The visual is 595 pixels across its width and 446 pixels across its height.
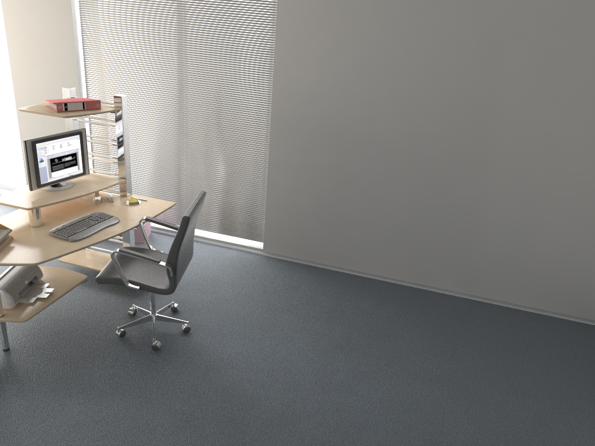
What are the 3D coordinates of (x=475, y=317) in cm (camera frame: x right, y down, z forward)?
(151, 81, 437)

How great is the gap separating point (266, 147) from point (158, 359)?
2.16m

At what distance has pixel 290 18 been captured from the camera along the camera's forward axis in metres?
4.24

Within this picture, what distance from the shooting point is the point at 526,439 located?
124 inches

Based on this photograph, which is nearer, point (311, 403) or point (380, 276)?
point (311, 403)

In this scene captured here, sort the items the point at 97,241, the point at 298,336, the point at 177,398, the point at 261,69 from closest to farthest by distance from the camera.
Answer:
the point at 177,398 < the point at 97,241 < the point at 298,336 < the point at 261,69

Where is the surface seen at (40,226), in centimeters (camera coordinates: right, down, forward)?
(-183, 2, 368)

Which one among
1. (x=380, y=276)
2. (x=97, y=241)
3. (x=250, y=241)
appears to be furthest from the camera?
(x=250, y=241)

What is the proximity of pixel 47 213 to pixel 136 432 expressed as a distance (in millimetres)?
1834

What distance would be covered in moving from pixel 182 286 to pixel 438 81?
107 inches

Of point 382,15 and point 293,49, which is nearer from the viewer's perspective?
point 382,15

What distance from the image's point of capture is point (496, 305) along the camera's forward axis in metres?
4.58

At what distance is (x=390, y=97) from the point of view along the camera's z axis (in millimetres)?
4239

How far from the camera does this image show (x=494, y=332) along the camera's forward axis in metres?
4.19

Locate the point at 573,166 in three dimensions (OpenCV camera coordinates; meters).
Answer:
(2.16, -0.44, 4.03)

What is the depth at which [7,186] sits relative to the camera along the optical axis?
591cm

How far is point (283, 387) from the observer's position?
341 cm

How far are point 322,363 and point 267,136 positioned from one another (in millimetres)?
2147

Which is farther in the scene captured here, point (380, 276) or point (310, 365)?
point (380, 276)

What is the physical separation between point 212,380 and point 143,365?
0.50 metres

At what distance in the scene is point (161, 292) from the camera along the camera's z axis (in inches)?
137

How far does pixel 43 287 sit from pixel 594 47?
4335 millimetres

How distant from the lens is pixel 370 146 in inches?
175
